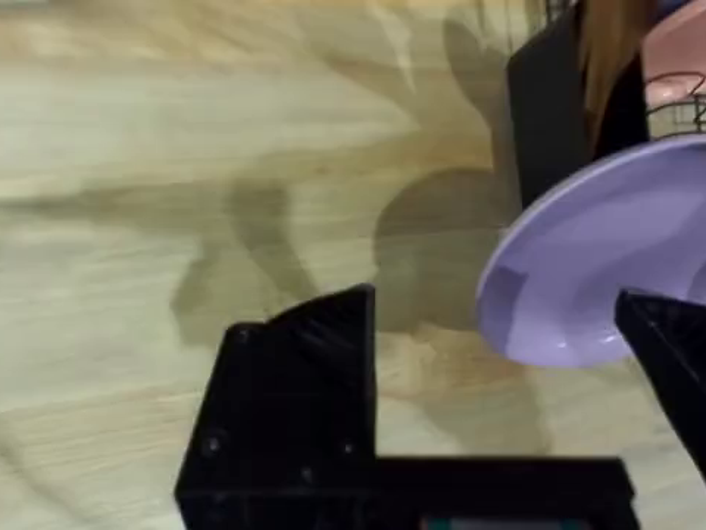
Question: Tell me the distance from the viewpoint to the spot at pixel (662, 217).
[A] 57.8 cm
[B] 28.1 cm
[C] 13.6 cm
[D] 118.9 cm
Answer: [B] 28.1 cm

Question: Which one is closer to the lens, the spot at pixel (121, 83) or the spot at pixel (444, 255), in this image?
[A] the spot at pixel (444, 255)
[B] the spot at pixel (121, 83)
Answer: [B] the spot at pixel (121, 83)

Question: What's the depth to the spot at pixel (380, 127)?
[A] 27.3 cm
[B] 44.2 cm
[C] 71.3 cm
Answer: [B] 44.2 cm

